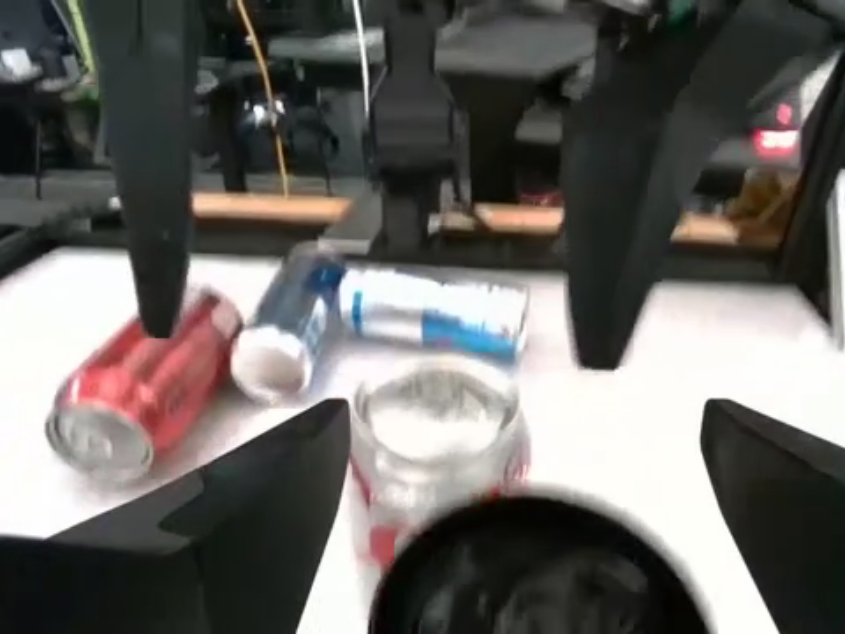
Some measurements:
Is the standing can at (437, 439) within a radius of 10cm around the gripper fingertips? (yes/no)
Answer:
Yes.
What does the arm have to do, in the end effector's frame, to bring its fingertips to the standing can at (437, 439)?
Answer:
2.0cm to the left, 3.8cm down, 5.6cm forward.
